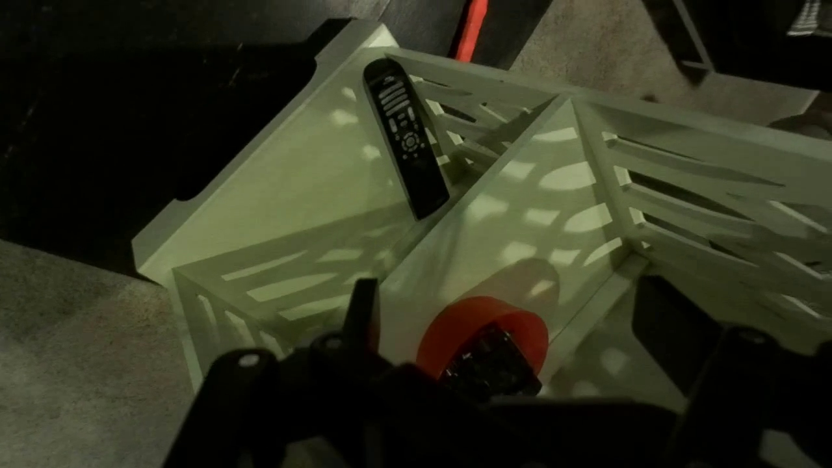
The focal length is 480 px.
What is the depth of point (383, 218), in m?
0.700
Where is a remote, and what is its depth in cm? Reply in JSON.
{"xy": [405, 140], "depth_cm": 64.0}
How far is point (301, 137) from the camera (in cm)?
58.6
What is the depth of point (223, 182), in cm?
56.8
